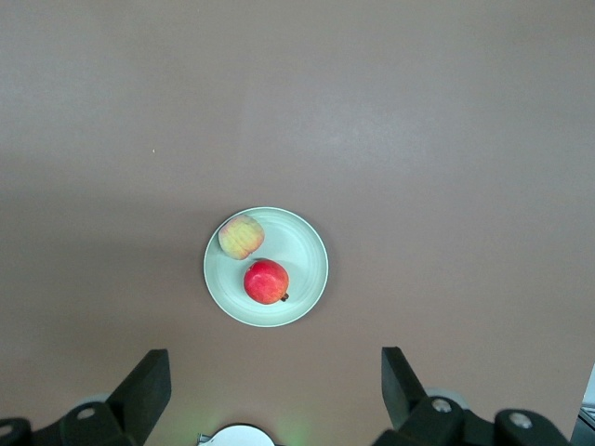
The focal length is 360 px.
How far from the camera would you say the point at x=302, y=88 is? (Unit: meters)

approximately 0.625 m

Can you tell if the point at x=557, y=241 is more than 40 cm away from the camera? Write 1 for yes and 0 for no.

1

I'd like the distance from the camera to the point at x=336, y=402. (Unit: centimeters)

approximately 72.9 cm

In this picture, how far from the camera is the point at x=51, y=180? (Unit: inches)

approximately 25.4 in

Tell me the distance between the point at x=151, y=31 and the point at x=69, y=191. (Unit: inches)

approximately 12.6 in

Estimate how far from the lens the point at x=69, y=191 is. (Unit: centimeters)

approximately 64.8 cm

